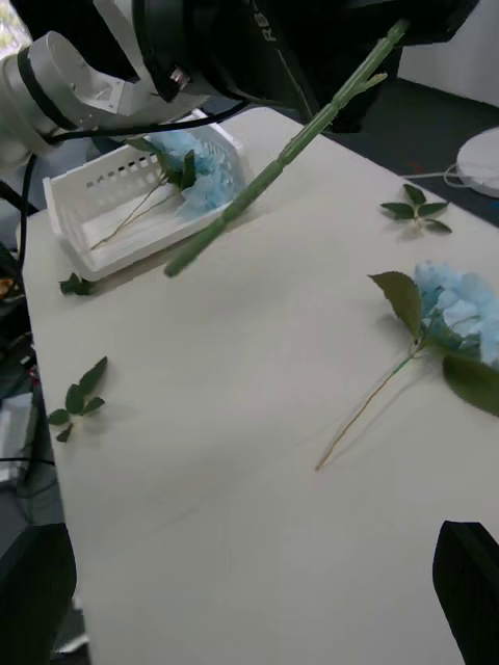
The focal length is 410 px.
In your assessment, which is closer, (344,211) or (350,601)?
(350,601)

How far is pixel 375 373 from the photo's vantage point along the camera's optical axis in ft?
1.690

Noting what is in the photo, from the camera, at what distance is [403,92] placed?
8.042 ft

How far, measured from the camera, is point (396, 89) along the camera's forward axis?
2492 mm

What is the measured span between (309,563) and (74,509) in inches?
11.41

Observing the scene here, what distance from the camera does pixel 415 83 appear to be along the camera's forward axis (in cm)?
246.0

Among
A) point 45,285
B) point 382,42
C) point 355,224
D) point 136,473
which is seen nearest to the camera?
point 382,42

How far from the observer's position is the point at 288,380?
1.770ft

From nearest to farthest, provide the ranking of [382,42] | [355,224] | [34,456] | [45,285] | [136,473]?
[382,42]
[136,473]
[355,224]
[45,285]
[34,456]

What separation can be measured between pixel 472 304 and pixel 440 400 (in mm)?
115

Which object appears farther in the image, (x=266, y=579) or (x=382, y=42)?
(x=266, y=579)

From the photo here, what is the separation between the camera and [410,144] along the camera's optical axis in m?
2.102

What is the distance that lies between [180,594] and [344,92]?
0.451 m

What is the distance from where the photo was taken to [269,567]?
1.334ft

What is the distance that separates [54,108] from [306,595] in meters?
0.483

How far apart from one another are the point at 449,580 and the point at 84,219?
3.172 feet

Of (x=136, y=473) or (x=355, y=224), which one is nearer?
(x=136, y=473)

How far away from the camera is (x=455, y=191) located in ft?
5.881

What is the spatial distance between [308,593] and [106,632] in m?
0.207

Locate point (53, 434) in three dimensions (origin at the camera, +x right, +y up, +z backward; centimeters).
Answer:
(-26.9, -14.3, -57.3)

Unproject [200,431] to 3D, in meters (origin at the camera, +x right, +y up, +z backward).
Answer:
(-0.056, -0.125, -0.523)

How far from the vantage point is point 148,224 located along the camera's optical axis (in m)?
0.846

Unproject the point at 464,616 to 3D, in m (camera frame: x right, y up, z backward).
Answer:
(0.044, -0.057, -0.081)
